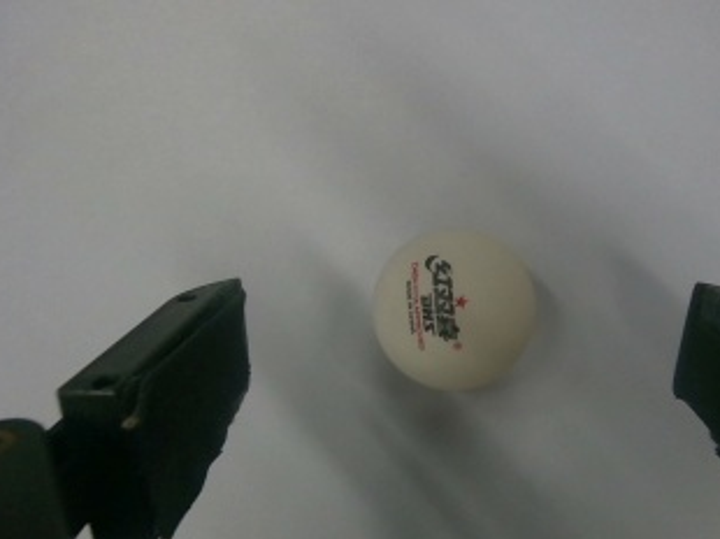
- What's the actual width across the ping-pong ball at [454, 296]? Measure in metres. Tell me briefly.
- Around 0.038 meters, I'd say.
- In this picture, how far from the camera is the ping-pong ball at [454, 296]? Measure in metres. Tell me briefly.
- 0.108 meters from the camera.
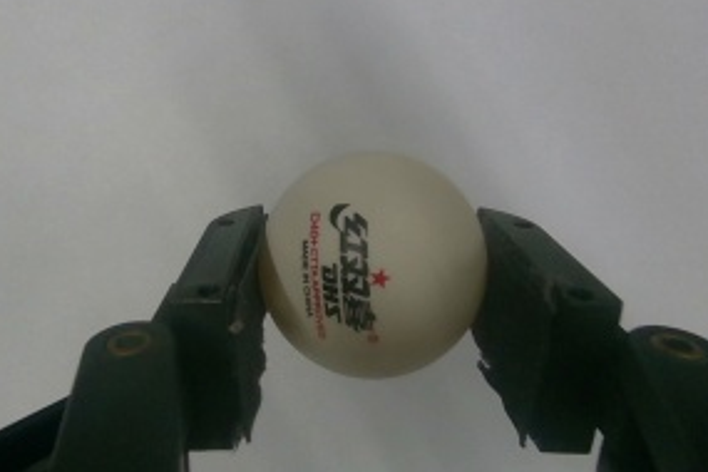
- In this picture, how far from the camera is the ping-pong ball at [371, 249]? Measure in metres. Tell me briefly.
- 0.080 meters from the camera.
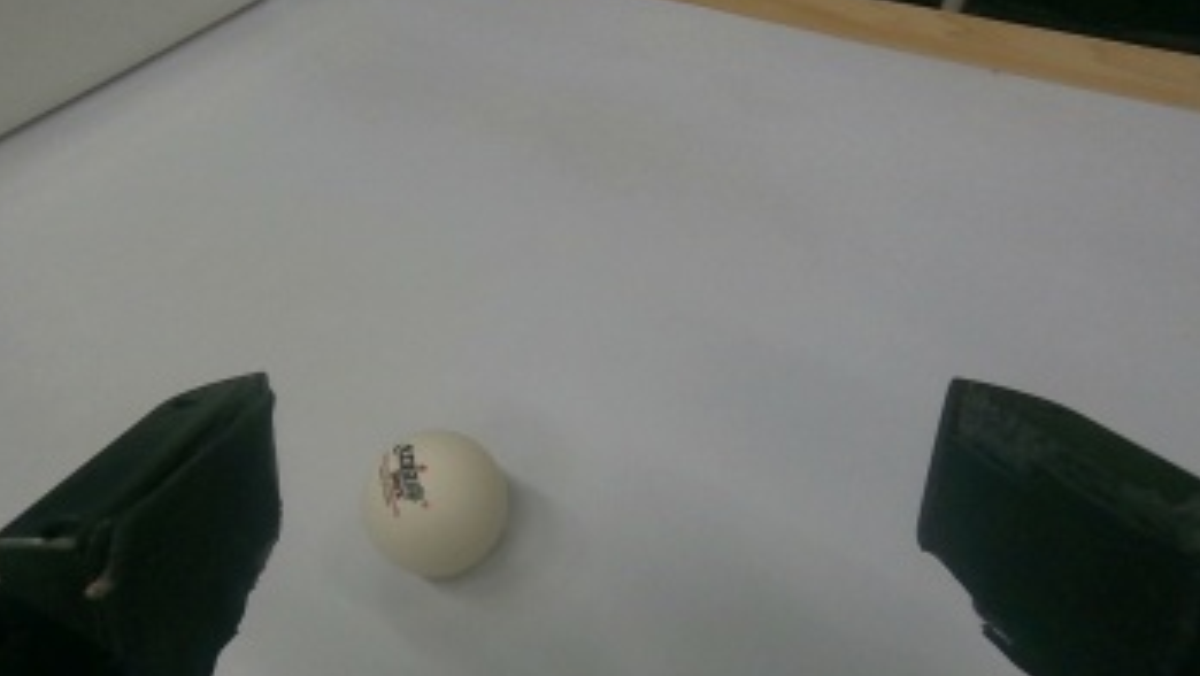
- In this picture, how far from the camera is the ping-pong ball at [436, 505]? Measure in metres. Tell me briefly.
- 0.191 meters from the camera.
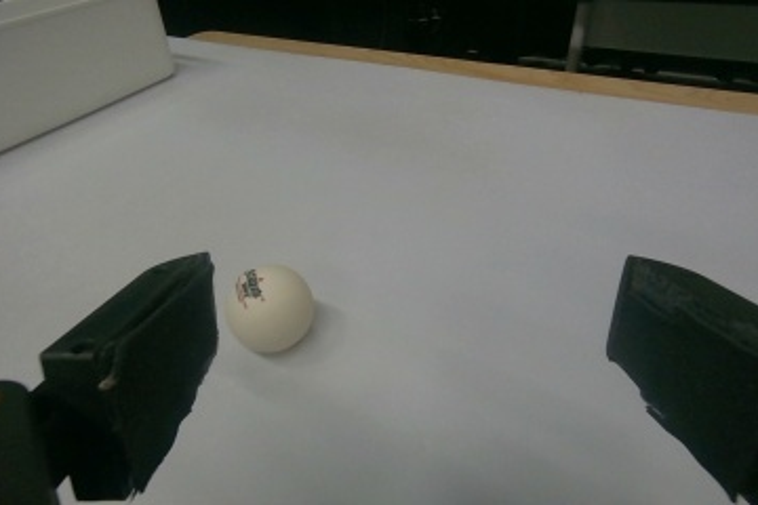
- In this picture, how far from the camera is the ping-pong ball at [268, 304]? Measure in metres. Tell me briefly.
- 0.193 meters from the camera.
